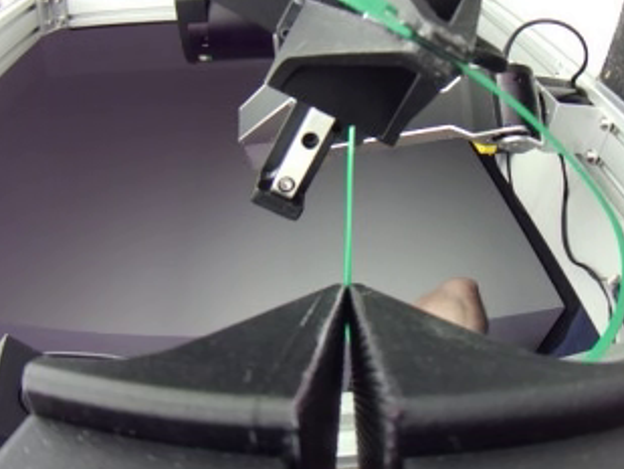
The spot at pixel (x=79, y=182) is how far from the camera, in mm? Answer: 1663 millimetres
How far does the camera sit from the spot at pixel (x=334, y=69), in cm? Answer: 13.7 centimetres
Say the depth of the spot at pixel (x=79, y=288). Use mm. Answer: 1380 millimetres
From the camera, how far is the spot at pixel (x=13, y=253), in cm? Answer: 142.9 centimetres
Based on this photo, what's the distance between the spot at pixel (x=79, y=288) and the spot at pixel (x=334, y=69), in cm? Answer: 148.5 centimetres
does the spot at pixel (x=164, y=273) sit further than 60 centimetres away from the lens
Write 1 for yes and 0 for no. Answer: 1
